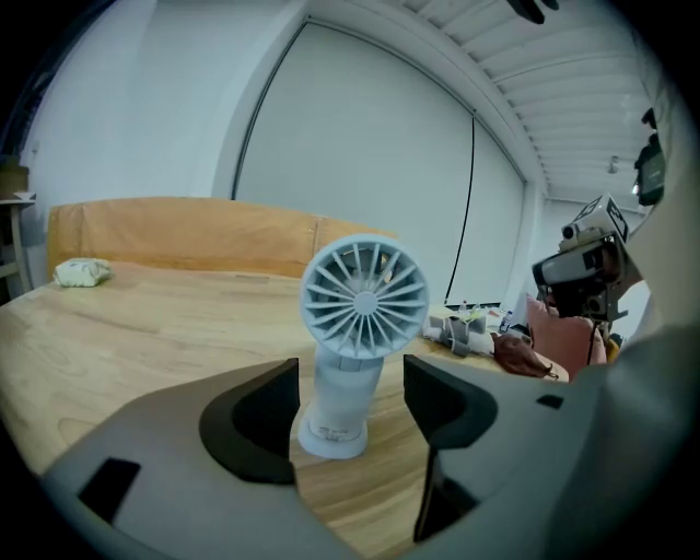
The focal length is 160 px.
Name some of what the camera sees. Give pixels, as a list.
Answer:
- wooden table (132,329)
- small white handheld fan (363,299)

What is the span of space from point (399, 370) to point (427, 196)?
126.1cm

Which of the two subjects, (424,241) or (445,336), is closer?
(445,336)

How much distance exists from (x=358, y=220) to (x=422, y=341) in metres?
0.830

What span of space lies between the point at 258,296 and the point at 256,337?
0.186 m

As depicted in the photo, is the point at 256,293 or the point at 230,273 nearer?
the point at 256,293

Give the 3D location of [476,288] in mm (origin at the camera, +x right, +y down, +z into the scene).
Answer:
(1438, 121, 1655)

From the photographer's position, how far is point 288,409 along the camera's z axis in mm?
65

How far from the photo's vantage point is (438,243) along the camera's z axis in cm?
125.6

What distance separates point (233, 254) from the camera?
55.0 centimetres

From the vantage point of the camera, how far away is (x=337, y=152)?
0.831 metres

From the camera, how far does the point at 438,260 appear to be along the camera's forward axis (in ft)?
4.271

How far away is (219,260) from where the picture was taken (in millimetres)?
531

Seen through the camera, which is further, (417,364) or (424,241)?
(424,241)

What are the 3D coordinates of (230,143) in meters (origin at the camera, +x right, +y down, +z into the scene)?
(-0.542, -0.596, 0.510)

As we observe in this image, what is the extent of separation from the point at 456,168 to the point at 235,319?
5.833 feet

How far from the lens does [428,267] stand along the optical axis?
127.9 centimetres

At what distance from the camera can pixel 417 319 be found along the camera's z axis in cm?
6.9
